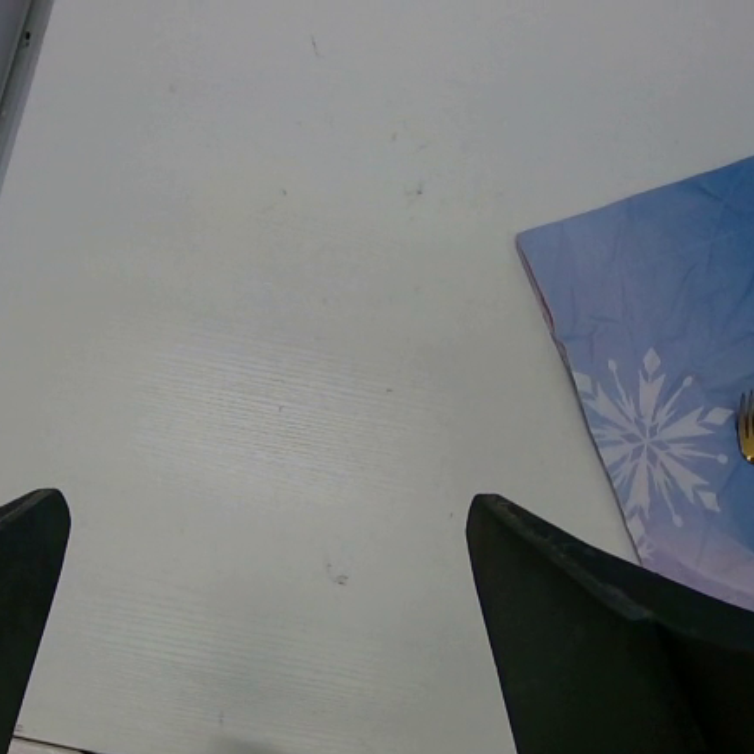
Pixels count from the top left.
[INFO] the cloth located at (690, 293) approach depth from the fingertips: 29.1 centimeters
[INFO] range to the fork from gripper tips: 44.6 centimeters
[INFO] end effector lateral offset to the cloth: right by 28.2 centimeters
